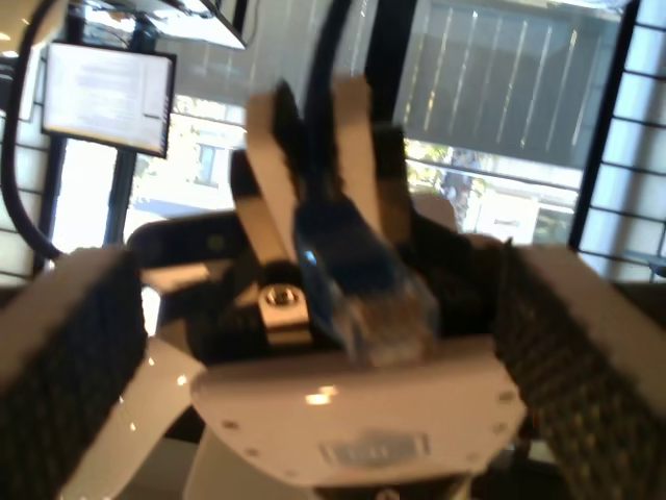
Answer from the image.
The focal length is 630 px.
* **the spot at (x=219, y=136) distance from viewpoint:** 2.95 m
* **the spot at (x=566, y=149) distance from viewpoint:** 2.58 m
* **depth of the spot at (x=122, y=111):** 2.24 m
* **the spot at (x=662, y=246) range from camera:** 2.44 m
* **distance between the spot at (x=219, y=136) and the spot at (x=566, y=149):** 1.52 m
* **the spot at (x=649, y=220)/the spot at (x=570, y=398) closer to camera:** The spot at (x=570, y=398)
* **the spot at (x=561, y=17) camera distance:** 2.54 m
* **d(the spot at (x=649, y=220), the spot at (x=662, y=246)):** 0.11 m
